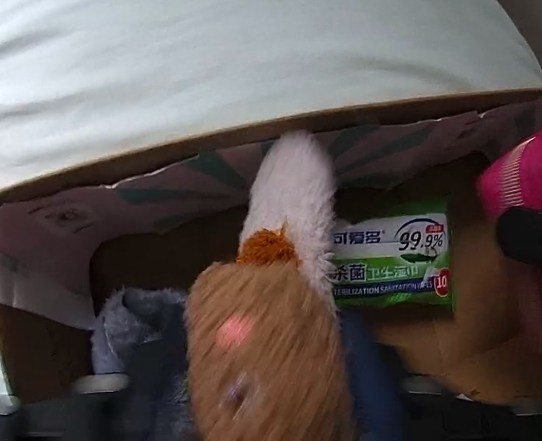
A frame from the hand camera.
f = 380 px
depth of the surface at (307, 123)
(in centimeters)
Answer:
14.3 centimeters
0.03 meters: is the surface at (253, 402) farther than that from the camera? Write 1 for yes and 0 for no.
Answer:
1
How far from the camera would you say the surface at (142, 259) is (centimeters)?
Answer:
20.5 centimeters
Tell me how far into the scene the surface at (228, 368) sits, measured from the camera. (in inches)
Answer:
2.9 inches
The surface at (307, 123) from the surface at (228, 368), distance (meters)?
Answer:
0.100 meters
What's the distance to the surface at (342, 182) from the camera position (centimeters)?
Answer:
20.0 centimeters
